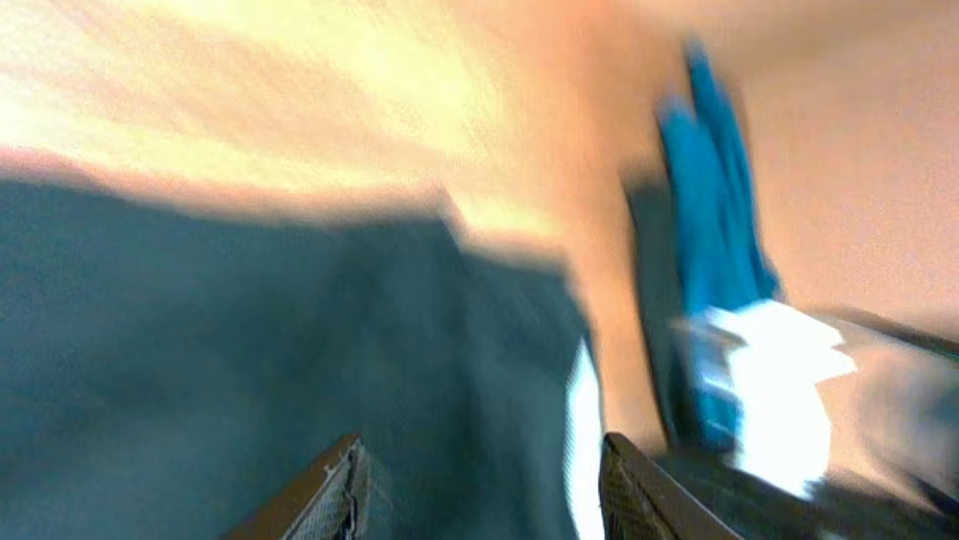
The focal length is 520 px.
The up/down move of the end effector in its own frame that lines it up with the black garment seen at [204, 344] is 5.1 centimetres down.
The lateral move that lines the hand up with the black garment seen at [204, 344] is 12.2 centimetres left.
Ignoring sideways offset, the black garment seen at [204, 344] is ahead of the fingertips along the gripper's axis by 11.5 centimetres.
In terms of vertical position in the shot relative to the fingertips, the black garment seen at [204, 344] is further up.
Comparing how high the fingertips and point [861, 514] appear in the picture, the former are higher.
